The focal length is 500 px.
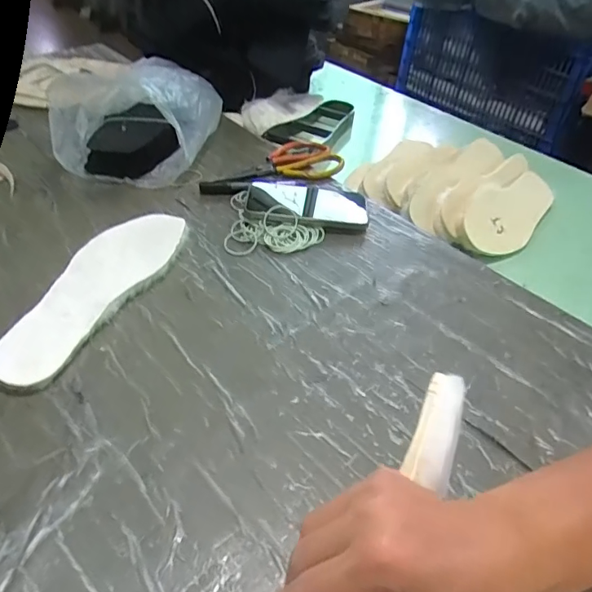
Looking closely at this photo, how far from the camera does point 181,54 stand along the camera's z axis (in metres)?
0.915

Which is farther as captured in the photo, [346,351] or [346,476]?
[346,351]

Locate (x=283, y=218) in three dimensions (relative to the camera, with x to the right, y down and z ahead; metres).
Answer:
(-0.016, -0.097, 0.629)

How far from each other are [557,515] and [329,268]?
0.375 meters

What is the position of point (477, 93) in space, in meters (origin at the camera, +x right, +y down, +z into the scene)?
(0.622, -0.695, 1.722)

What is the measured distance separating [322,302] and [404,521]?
0.324 meters

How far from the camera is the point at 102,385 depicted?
0.453 metres

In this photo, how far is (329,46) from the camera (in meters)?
2.328

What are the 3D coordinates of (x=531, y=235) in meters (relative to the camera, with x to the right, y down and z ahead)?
(0.339, -0.088, 0.723)

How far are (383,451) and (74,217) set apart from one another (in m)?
0.486

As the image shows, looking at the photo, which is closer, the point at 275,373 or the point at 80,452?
the point at 80,452

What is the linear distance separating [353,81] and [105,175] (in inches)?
32.43

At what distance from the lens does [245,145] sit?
0.826 meters

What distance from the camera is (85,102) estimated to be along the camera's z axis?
89.9 cm

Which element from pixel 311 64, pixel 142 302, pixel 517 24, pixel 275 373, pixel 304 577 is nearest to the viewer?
pixel 304 577

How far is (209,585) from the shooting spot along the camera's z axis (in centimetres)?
33.4

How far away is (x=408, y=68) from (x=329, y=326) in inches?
77.78

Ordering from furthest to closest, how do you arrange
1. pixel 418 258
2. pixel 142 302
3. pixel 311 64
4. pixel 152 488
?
pixel 311 64, pixel 418 258, pixel 142 302, pixel 152 488

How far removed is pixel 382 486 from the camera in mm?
257

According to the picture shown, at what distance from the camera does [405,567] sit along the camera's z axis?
0.718 ft

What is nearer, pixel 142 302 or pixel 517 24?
pixel 142 302

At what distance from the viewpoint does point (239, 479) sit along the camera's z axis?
39.0 cm

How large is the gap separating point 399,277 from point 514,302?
0.125 meters
